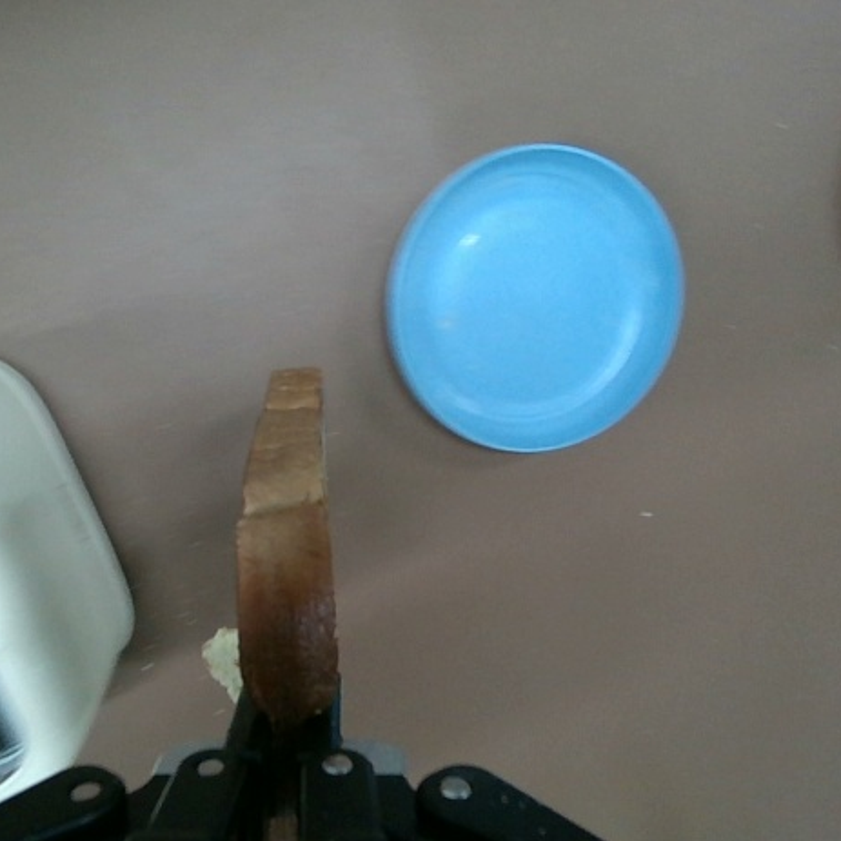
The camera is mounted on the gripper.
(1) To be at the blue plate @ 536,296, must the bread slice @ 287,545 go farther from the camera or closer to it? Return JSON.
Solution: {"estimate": "farther"}
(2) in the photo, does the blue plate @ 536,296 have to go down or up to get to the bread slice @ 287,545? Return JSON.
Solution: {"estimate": "down"}
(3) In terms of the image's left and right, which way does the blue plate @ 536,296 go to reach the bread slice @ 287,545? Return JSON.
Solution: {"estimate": "left"}
